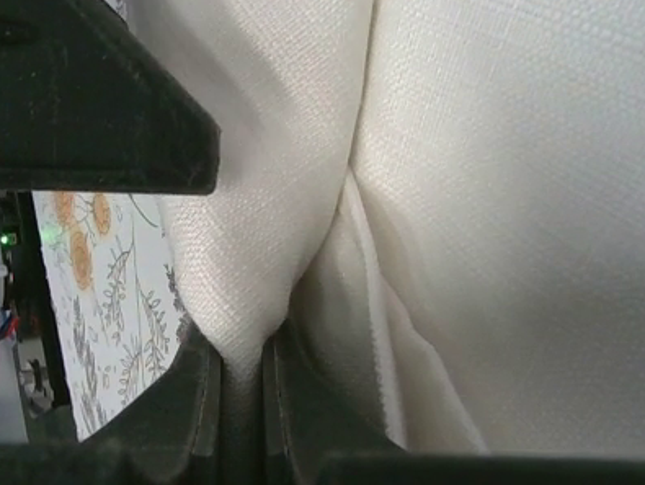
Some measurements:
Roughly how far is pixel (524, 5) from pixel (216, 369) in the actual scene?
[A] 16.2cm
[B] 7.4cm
[B]
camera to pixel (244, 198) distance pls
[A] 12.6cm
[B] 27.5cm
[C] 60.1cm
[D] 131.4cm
[A]
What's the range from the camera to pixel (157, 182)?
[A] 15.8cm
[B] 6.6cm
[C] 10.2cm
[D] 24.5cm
[C]
